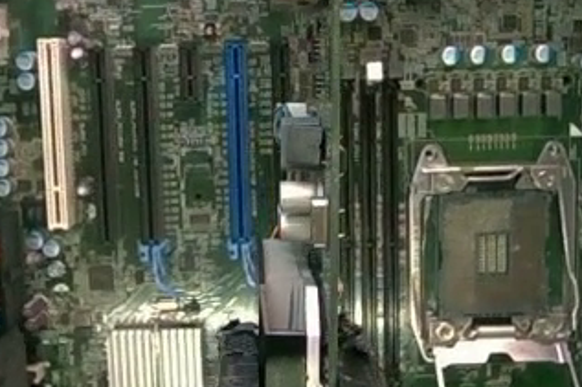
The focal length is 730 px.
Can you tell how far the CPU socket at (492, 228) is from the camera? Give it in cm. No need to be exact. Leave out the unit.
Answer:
33
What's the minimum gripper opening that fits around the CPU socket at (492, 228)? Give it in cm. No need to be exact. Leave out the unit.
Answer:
7
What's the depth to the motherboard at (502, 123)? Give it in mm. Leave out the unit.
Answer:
328
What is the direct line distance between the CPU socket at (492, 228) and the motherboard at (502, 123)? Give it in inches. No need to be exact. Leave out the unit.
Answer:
2
